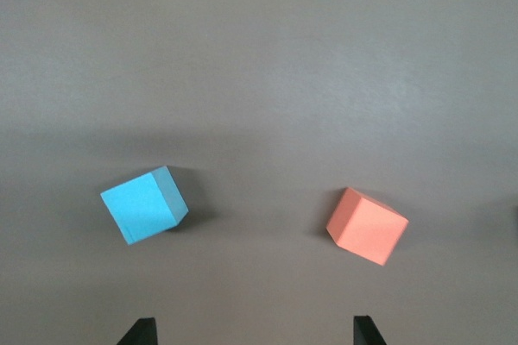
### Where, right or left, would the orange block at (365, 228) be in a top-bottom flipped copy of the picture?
Right.

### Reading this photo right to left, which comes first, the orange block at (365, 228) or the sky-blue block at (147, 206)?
The orange block.

